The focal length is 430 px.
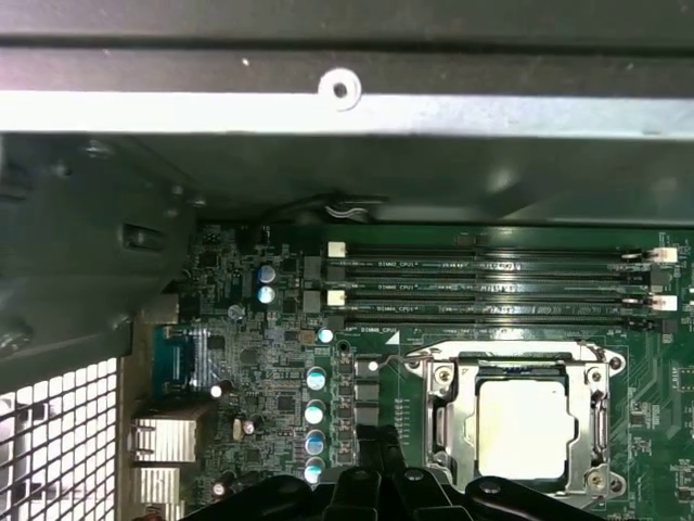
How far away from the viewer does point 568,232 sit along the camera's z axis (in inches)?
7.73

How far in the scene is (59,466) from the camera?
127 mm

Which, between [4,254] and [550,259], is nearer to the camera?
[4,254]

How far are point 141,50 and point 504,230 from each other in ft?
0.565

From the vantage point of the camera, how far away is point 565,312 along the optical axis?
19.7 centimetres

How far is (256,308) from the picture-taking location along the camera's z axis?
0.197m

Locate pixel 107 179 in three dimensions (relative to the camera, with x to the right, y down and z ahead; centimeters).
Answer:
(-5.5, -2.0, 9.8)

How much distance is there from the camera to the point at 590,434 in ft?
0.626

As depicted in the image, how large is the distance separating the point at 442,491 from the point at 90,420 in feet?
0.383

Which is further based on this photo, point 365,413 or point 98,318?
point 365,413

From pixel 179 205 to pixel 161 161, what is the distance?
0.034 metres

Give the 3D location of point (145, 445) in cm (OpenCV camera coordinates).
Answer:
(-7.9, 7.0, 16.6)

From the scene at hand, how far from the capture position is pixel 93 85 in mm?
51

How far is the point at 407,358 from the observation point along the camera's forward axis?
0.641 ft

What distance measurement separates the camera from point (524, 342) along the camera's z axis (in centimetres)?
19.6

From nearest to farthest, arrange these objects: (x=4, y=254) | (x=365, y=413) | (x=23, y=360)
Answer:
(x=4, y=254), (x=23, y=360), (x=365, y=413)

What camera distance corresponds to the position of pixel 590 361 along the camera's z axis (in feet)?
0.634

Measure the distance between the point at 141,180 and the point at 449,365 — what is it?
0.473 ft

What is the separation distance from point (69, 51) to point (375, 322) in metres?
0.162

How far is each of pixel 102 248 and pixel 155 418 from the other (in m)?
0.094

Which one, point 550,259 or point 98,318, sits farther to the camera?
point 550,259

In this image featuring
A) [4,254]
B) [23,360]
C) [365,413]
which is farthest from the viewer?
[365,413]

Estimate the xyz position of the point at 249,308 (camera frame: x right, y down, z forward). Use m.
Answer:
(-0.045, 0.020, 0.197)
